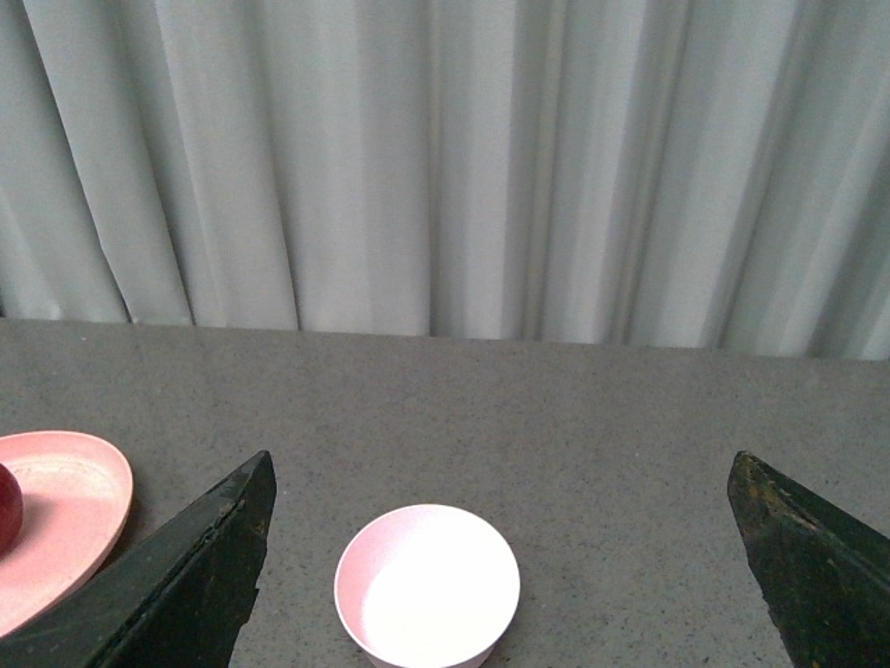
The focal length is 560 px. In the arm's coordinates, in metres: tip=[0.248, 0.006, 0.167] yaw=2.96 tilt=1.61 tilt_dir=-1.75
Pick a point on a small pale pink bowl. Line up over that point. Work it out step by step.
Small pale pink bowl: pixel (427, 576)
Spot straight below the gripper: below the picture
Error right in the picture ≈ -0.029 m
Error up in the picture ≈ 0.206 m
Picture right, in the arm's axes = (cos(yaw), sin(yaw)) = (cos(2.96), sin(2.96)) = (-0.984, 0.181)
Picture up, in the arm's axes = (-sin(yaw), cos(yaw)) = (-0.181, -0.984)
Move = error right * picture right + error up * picture up = -0.029 * (-0.984, 0.181) + 0.206 * (-0.181, -0.984) = (-0.009, -0.208) m
Target = tip + move = (0.248, 0.006) + (-0.009, -0.208) = (0.239, -0.202) m
Distance to move = sqrt((-0.009)^2 + (-0.208)^2) = 0.208 m
Lined up already (within 0.02 m)? 0.208 >= 0.02, so no
